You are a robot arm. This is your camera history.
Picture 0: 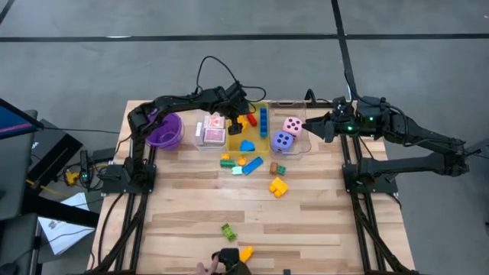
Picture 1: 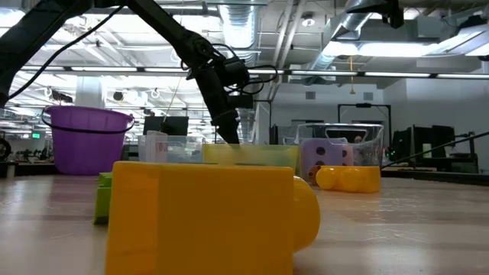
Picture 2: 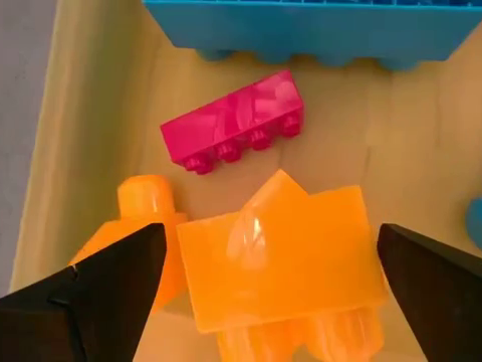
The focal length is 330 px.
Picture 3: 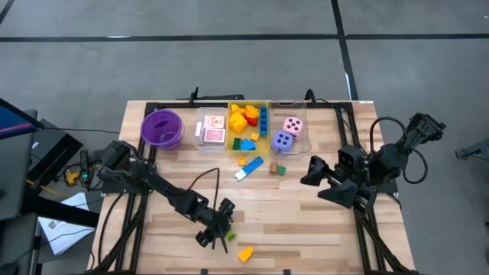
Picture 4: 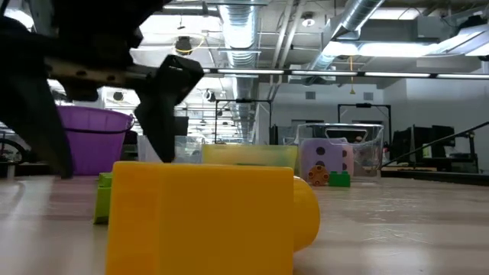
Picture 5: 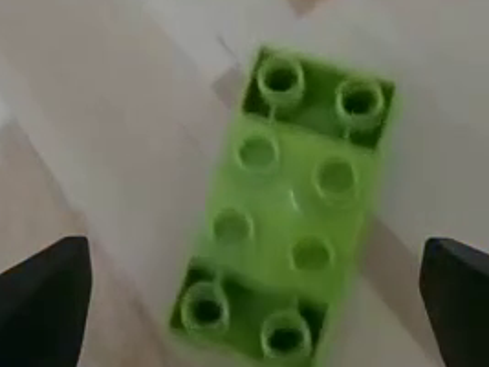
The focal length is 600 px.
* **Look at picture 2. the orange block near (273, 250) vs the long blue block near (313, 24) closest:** orange block
